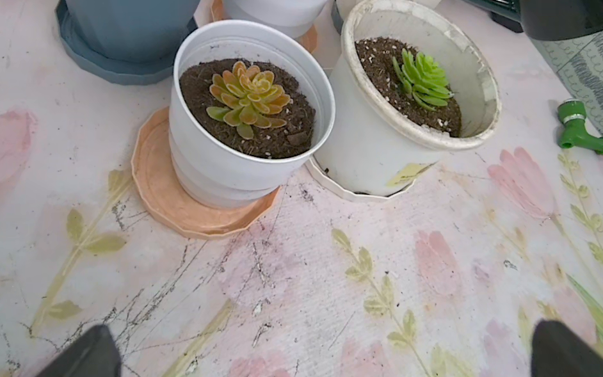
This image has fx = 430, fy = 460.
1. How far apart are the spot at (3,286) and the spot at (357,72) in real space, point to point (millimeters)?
294 millimeters
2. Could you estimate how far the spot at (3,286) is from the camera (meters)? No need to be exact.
0.33 meters
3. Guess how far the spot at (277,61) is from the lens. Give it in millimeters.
381 millimeters
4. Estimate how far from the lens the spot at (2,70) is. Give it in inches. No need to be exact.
15 inches
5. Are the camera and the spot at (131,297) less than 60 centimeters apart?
Yes
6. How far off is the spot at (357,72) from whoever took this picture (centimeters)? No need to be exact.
34 centimeters
